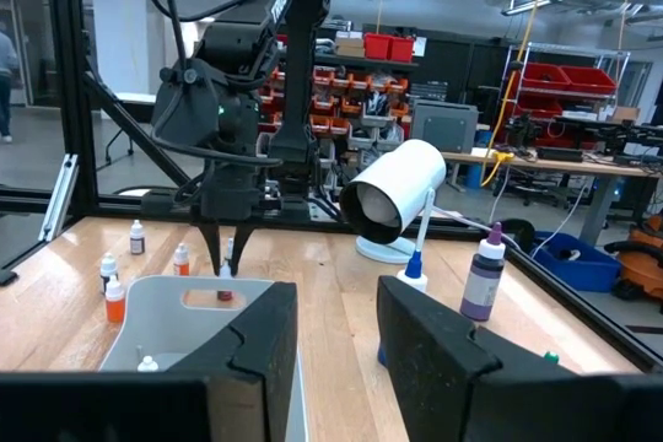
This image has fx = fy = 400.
(1) Which side of the small bottle at [484, 278] is the midpoint between the small bottle at [484, 278] and the orange bottle at [116, 294], left or right?
(a) left
(b) right
Solution: a
(2) Which side of the orange bottle at [116, 294], left or right as the camera sees it, would you poke so that it slides closer to the small bottle at [484, 278]?
(a) right
(b) left
Solution: b
